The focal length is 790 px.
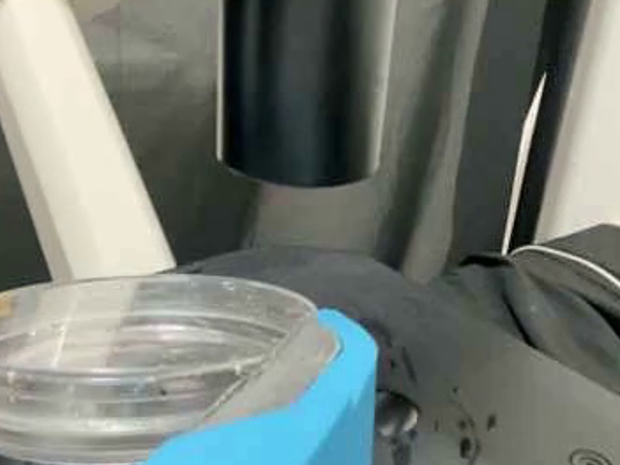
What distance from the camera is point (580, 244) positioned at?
79.9 centimetres

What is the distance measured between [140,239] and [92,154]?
3.7cm

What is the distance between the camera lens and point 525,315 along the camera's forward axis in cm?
63.8

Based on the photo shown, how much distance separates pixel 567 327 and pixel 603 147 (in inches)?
13.03

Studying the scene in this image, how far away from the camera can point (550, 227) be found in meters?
0.956

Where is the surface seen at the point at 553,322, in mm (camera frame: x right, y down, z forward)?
(197, 73, 633)

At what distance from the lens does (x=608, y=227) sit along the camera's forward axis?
85.5 cm

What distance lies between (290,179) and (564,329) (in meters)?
0.491

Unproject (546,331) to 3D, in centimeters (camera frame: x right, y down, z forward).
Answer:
(18.6, 7.8, 61.7)

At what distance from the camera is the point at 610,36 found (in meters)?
0.856

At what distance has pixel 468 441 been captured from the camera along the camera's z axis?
231mm

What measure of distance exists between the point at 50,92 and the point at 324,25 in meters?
0.170

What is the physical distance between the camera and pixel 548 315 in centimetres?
63.8

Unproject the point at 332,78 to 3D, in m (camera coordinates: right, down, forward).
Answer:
(0.005, -0.035, 0.181)

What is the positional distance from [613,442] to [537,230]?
2.481 feet

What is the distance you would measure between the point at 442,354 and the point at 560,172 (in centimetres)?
71.9

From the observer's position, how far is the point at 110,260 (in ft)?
0.993

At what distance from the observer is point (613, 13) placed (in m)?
0.849
